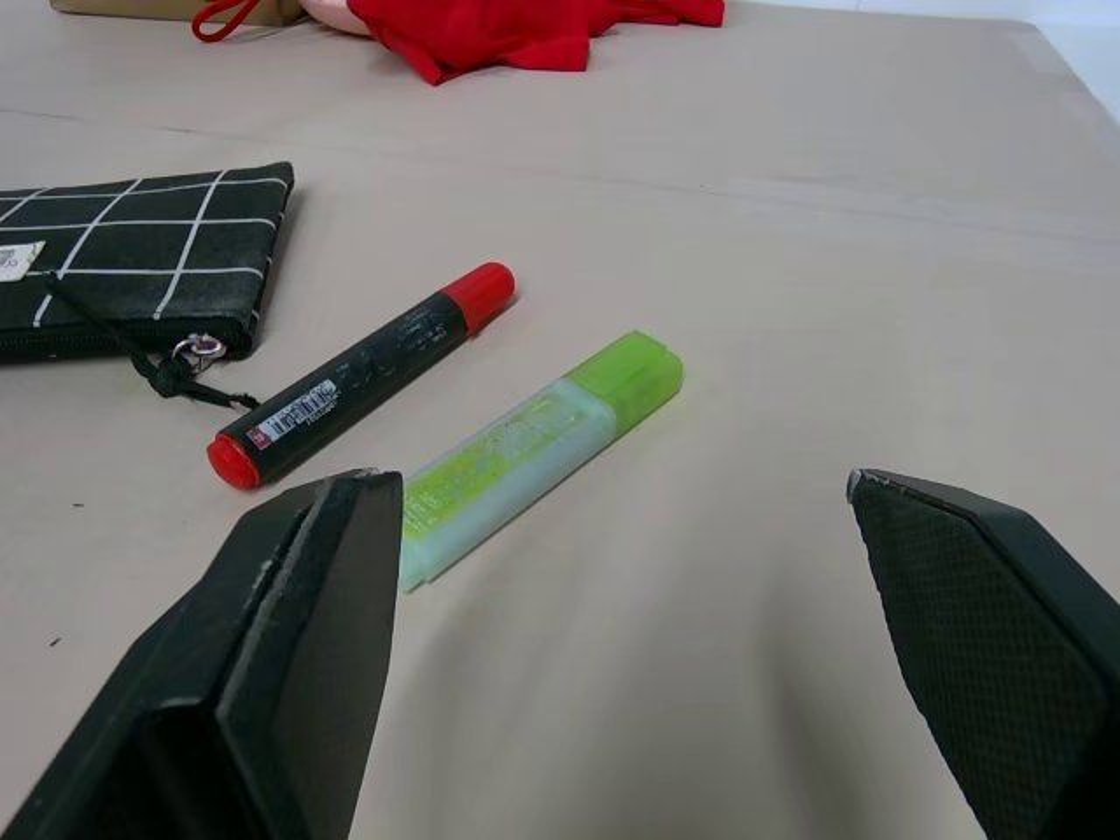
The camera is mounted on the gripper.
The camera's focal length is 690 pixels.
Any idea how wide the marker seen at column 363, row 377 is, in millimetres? 19 millimetres
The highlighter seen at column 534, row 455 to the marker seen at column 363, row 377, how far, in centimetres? 6.2 centimetres
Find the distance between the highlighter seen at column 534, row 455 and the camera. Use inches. 7.2 inches
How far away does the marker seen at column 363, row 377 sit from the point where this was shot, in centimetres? 20.7 centimetres
